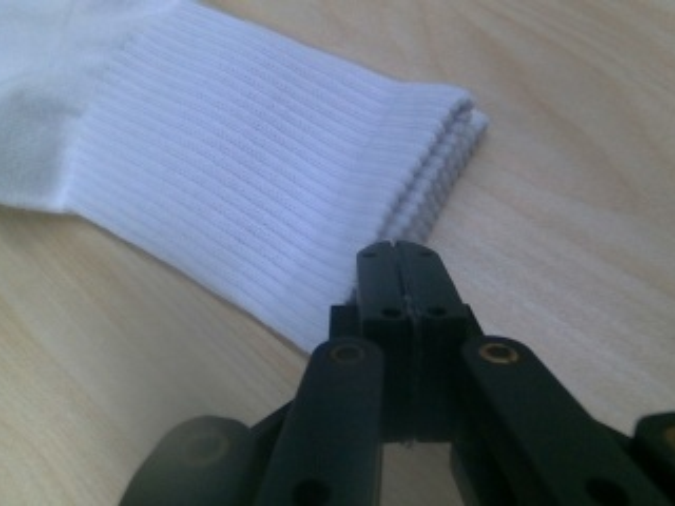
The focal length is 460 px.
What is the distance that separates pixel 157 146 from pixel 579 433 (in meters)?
0.119

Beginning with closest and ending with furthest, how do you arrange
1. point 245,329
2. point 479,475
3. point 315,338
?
point 479,475
point 315,338
point 245,329

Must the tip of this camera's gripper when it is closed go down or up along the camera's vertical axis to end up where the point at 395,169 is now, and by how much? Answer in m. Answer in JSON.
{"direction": "up", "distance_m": 0.025}

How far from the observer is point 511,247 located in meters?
0.119

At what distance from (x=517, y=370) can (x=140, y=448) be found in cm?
10.7

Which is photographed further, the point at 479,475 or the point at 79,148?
the point at 79,148

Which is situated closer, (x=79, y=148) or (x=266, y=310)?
(x=266, y=310)

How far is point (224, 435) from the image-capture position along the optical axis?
53 millimetres

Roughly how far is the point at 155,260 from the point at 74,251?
0.027 meters

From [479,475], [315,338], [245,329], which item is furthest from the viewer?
[245,329]

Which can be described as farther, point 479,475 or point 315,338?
point 315,338

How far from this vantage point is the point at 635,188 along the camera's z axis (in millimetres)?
116

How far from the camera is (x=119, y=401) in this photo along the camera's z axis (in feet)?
0.421

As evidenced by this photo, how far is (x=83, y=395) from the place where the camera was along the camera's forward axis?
0.130 meters

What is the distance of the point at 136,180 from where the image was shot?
129 millimetres

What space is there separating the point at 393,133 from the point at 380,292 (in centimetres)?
4.6

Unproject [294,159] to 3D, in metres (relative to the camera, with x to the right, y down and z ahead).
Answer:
(-0.011, -0.023, 0.115)

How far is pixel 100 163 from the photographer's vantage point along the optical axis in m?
0.134

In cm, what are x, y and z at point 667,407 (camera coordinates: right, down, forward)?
(7.9, 3.7, 10.6)

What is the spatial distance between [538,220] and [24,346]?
0.492 ft

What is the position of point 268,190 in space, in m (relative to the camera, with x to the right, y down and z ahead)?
(-0.017, -0.015, 0.113)

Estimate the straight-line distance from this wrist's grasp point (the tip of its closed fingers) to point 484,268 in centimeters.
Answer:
2.7

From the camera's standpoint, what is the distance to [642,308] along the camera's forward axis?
0.111m

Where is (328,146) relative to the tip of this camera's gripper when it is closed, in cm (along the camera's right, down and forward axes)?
(-1.5, -3.3, 0.1)

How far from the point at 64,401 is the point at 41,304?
30mm

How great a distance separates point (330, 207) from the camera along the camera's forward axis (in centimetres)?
10.7

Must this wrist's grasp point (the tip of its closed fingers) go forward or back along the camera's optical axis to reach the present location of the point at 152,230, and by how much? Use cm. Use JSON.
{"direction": "forward", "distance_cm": 1.9}
